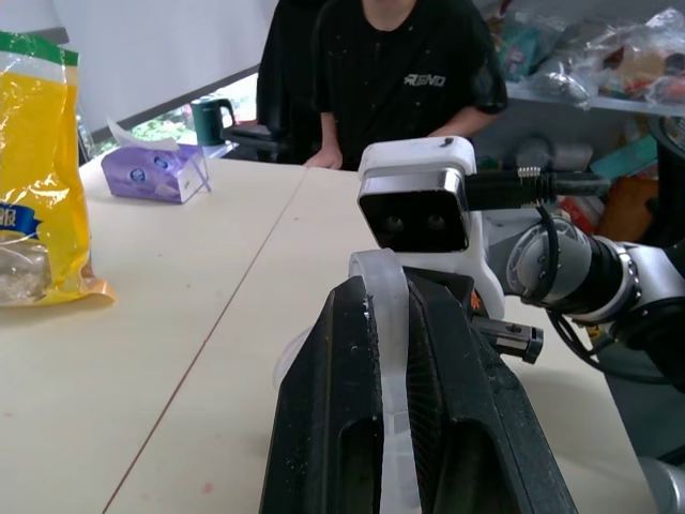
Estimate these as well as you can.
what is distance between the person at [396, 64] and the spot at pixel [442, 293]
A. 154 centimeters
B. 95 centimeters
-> B
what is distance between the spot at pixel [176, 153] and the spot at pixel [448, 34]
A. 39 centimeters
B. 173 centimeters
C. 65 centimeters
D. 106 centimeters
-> C
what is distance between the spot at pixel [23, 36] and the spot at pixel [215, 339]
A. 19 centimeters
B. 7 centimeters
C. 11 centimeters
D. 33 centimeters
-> D
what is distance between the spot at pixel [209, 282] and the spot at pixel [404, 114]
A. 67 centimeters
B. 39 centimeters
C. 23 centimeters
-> A
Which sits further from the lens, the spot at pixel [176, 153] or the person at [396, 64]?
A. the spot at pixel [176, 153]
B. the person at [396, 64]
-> B
